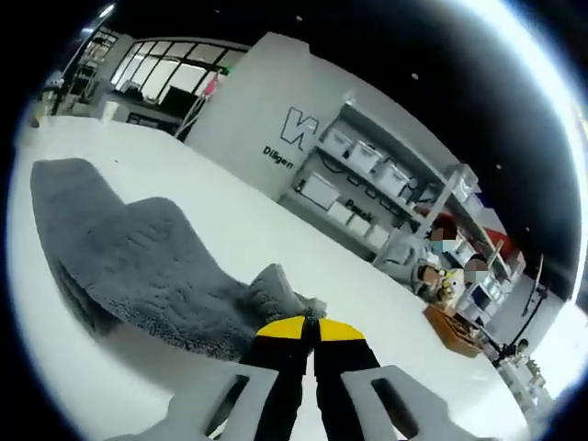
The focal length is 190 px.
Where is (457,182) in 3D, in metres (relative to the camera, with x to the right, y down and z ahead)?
(1.833, -0.558, 1.759)

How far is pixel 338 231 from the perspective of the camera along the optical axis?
2518 mm

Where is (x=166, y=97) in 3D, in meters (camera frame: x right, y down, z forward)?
(-2.659, -2.527, 2.373)

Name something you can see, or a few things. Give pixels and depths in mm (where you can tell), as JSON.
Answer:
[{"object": "grey towel", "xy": [138, 257]}, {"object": "white table", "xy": [276, 230], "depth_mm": 554}]

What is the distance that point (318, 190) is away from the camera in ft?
6.911

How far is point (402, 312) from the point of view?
55.1cm

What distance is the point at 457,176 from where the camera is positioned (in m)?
1.721

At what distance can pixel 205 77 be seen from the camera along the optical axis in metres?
2.464

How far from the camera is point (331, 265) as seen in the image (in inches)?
22.51

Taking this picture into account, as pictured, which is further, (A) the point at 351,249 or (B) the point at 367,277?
(A) the point at 351,249

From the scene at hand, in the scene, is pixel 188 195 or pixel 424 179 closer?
pixel 188 195

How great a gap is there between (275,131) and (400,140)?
1546 mm

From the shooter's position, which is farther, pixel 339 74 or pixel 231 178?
pixel 339 74

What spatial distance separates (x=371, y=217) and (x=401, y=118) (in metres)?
1.508

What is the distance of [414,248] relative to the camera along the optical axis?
1.120 m

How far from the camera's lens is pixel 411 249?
3.712ft

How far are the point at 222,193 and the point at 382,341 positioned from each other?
1.896 feet

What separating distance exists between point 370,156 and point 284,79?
165.2 cm
